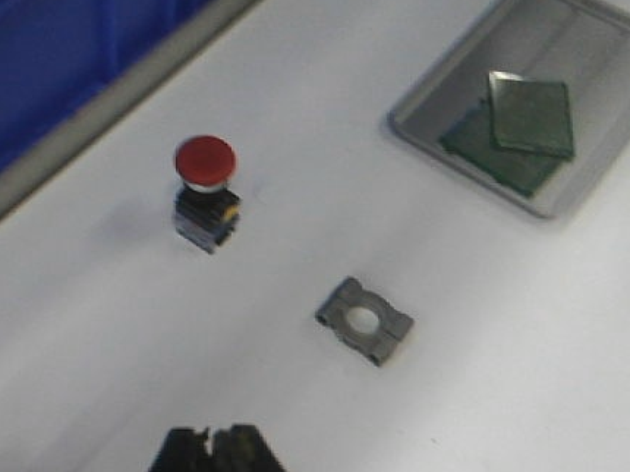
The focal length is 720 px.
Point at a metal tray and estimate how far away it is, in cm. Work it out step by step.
Location: (567, 37)
Edges: (465, 35), (621, 149)
Size in the image = sqrt((621 - 465)**2 + (149 - 35)**2) = 193 px
Physical size ~ 15.5 cm
Depth = focal length * physical size / size in the image = 720 * 15.5 / 193 = 57.8 cm
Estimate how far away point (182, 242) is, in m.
0.51
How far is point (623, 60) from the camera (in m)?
0.59
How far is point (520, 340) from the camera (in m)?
0.47
